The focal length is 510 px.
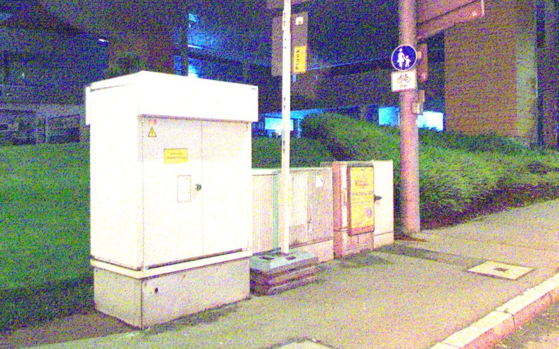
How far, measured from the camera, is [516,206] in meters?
12.9

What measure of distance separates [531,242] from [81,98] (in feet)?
162

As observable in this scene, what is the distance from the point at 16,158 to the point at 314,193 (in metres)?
7.60

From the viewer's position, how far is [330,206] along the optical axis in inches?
256

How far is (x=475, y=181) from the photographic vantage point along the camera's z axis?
11100 millimetres

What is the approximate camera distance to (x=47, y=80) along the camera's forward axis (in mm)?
58325

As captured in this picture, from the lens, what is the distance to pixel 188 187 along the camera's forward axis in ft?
13.7

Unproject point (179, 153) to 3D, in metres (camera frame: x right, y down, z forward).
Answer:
(-0.81, -0.16, 4.06)

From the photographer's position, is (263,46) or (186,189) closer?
(186,189)

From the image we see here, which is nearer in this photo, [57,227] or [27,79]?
[57,227]

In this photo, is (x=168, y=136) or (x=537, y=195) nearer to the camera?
(x=168, y=136)

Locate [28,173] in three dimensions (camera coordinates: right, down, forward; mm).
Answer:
(-4625, -3, 8898)

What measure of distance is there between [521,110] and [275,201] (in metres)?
23.2

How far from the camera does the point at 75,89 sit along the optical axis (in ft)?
164

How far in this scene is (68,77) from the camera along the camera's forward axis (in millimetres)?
49375

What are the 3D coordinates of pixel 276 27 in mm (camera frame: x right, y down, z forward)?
(-35, -1497, 5402)

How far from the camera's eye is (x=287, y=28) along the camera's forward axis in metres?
5.29

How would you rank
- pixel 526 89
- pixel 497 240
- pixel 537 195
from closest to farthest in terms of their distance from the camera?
1. pixel 497 240
2. pixel 537 195
3. pixel 526 89

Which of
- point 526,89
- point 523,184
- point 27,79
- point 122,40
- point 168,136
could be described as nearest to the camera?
point 168,136

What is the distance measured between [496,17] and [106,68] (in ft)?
67.0

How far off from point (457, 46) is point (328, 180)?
23.3m

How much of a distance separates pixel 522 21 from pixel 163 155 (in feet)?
84.9

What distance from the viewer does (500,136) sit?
78.2ft
